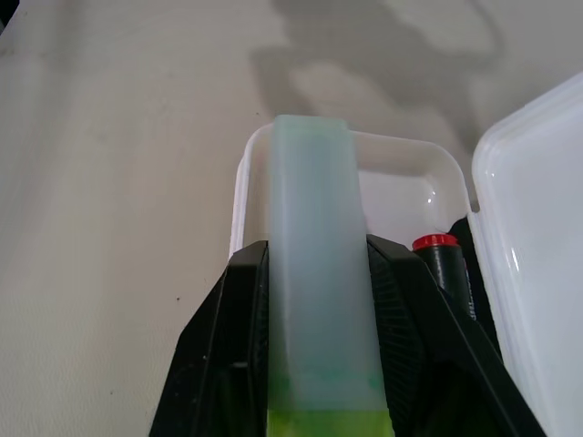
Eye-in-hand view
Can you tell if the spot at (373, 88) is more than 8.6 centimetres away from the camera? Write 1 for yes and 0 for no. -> 1
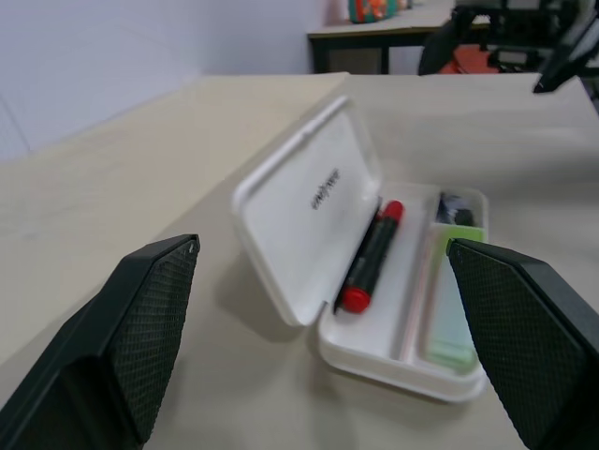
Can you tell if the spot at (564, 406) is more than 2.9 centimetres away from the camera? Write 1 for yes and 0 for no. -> 1
